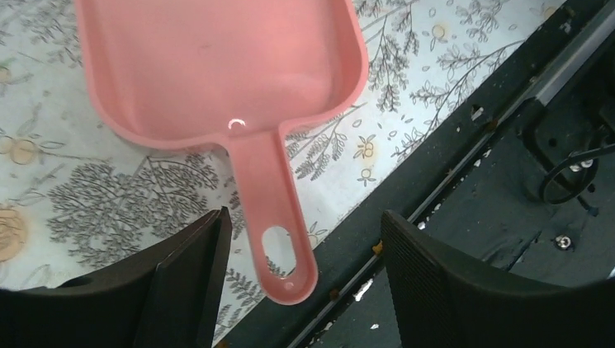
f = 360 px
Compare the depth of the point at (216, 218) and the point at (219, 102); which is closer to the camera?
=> The point at (216, 218) is nearer the lens.
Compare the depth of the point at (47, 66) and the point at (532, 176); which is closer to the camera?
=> The point at (47, 66) is nearer the lens.
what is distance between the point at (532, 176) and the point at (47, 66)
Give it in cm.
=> Estimated: 30 centimetres.
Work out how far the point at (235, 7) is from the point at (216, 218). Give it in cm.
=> I'd say 14 centimetres.
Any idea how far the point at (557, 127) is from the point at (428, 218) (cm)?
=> I'd say 11 centimetres.
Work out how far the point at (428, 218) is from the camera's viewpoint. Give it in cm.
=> Maybe 22 centimetres.
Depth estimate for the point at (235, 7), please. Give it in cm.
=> 21 centimetres or so.
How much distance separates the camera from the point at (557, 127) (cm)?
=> About 23 centimetres from the camera.
